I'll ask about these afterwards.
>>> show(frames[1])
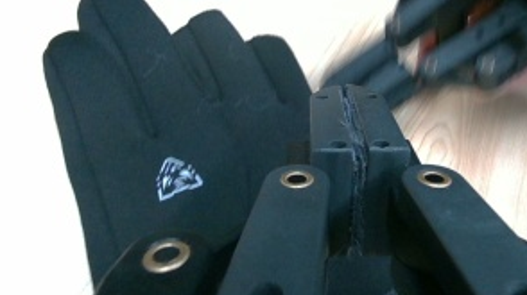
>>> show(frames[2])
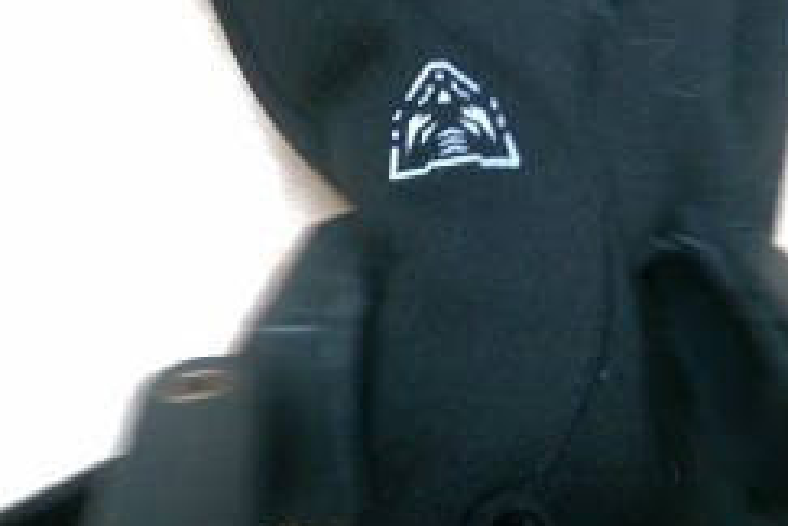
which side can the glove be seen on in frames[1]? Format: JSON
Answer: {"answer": "left"}
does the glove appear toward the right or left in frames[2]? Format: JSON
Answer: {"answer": "right"}
